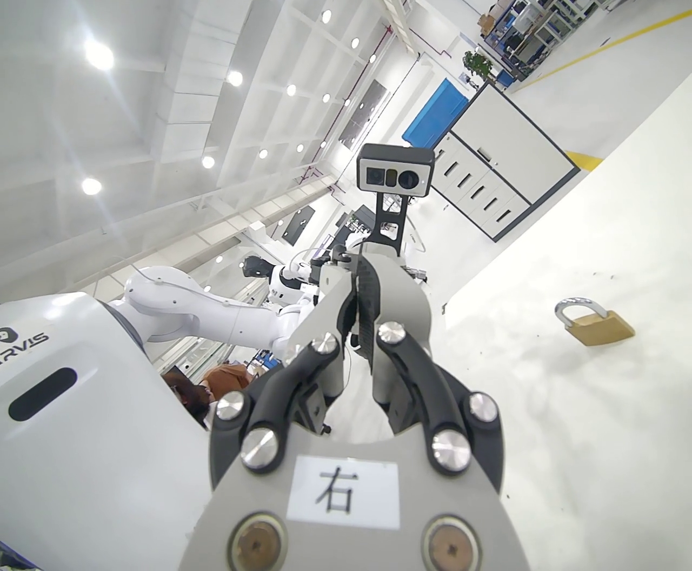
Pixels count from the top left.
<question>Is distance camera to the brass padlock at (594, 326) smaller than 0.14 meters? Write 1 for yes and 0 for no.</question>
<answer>0</answer>
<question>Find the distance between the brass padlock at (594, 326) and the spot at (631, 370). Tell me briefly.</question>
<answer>Roughly 0.043 meters in a straight line.</answer>
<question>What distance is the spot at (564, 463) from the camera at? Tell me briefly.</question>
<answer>0.201 meters, roughly.</answer>
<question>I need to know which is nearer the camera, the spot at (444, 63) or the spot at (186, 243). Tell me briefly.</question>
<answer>It looks like the spot at (186, 243) is nearer.</answer>
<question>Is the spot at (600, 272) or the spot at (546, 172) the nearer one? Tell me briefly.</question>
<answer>I'd say the spot at (600, 272).</answer>
